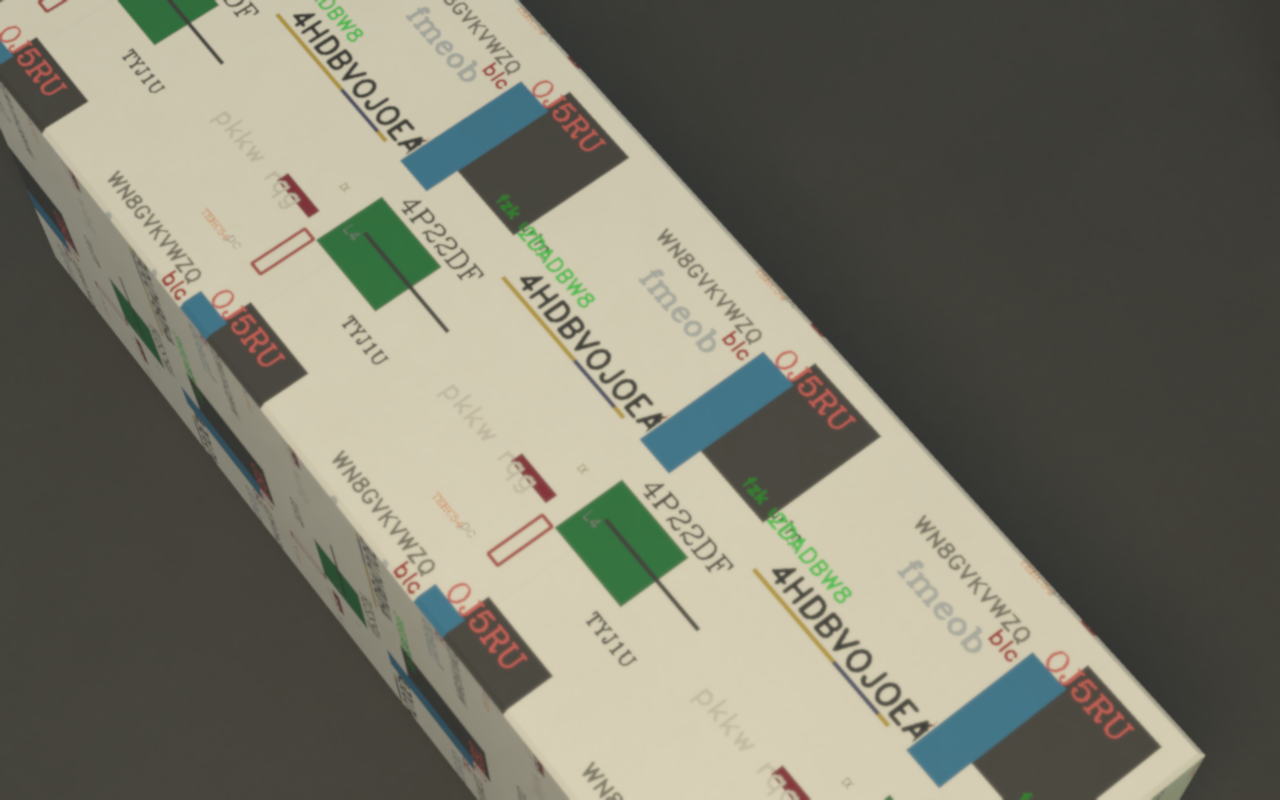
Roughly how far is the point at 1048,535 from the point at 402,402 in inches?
4.97

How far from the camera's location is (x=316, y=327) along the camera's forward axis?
0.380 meters

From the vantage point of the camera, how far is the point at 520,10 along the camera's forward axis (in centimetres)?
40.3

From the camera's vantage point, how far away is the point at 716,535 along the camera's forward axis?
1.199ft

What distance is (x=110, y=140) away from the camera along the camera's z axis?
1.291 ft

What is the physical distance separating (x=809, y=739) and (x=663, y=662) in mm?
22

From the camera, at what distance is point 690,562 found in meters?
0.364

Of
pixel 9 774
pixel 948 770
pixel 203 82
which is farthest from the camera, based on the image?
pixel 9 774

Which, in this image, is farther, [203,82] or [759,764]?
[203,82]

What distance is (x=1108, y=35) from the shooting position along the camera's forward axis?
48.8 centimetres

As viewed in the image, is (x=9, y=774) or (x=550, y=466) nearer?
(x=550, y=466)

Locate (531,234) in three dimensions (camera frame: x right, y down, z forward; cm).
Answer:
(-1.6, -2.4, 38.6)

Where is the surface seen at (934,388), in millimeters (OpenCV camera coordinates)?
(51, -2, 457)

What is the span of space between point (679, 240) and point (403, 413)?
0.048m

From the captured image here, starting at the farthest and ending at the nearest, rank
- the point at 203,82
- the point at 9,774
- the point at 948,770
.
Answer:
the point at 9,774
the point at 203,82
the point at 948,770

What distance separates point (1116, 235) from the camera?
0.470m

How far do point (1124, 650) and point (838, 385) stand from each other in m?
0.091

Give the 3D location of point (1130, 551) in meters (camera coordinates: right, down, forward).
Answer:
(0.082, 0.025, 0.444)

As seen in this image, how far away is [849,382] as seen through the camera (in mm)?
375

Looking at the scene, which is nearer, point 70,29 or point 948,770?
point 948,770

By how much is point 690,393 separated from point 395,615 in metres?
0.054

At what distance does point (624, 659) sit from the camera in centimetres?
35.8

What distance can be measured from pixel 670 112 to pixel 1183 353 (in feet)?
0.333
